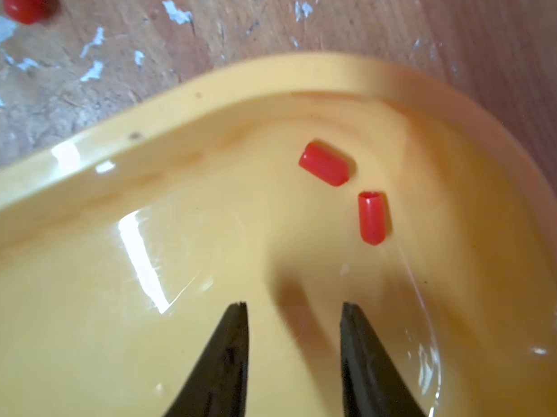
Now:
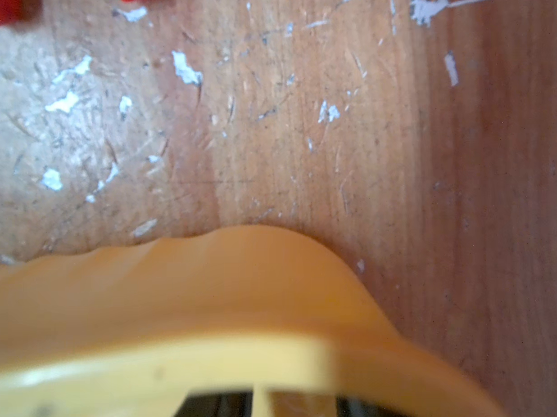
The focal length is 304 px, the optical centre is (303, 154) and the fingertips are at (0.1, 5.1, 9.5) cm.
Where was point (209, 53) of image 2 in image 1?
out of view
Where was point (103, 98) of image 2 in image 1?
[121, 58]
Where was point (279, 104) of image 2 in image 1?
[259, 16]
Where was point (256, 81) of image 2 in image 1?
[235, 3]
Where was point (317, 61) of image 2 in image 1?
out of view
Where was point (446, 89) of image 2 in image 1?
out of view
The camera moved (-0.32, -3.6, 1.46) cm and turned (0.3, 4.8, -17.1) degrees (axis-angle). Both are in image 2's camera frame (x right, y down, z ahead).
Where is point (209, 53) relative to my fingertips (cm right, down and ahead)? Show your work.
In image 1: out of view, so can't triangulate
Estimated depth: about 9.2 cm
Right of the camera: about -2.8 cm
Down from the camera: about -2.8 cm
Offset = (right, down, depth) - fingertips = (-2.8, -2.8, 9.2) - (0.1, 5.1, 9.5) = (-2.9, -7.9, -0.3) cm
Is that point where the fingertips would close? no
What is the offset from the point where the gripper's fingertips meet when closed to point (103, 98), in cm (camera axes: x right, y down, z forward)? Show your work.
In image 1: (121, 58)
Lens distortion: small
Without the rotation = (121, 58) rotated by (-0.3, -4.8, 17.1) degrees = (124, -1)
Parallax in y = -1 - 98 = -99 px
Pixels from centre = -1 - 154 = -155 px
Depth = (focal length * move down - pixels from centre * move ahead) / parallax = (304 * (-3.6) - (-155) * 1.46) / (-99) = (-1094.4 - (-226.3)) / (-99) = -868.1 / (-99) = 8.8 cm
Right of the camera = (x - centre x) * depth / focal length = (103 - 303) * 8.8 / 304 = -5.8 cm
Down from the camera = (y - centre y) * depth / focal length = (98 - 154) * 8.8 / 304 = -1.6 cm
Offset = (right, down, depth) - fingertips = (-5.8, -1.6, 8.8) - (0.1, 5.1, 9.5) = (-5.9, -6.7, -0.7) cm
Is that point where the fingertips would close? no
